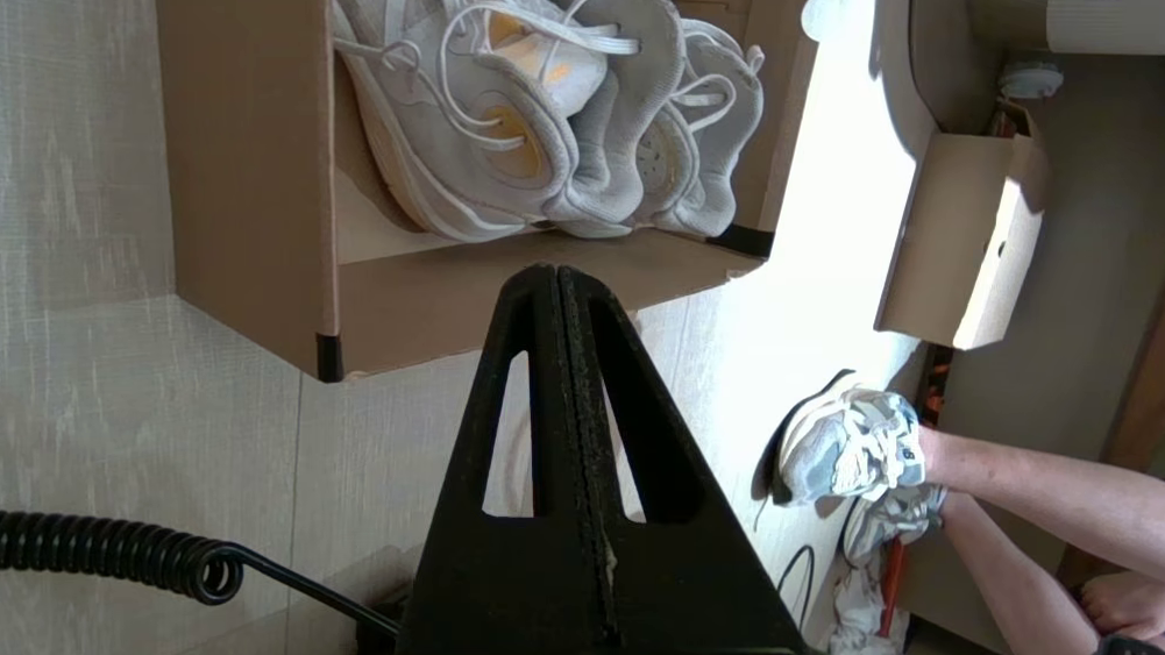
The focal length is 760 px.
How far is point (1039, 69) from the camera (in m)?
1.034
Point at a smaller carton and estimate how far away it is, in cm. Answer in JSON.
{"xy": [967, 234], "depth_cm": 92.9}
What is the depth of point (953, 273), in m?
0.949
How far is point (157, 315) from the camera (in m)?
0.296
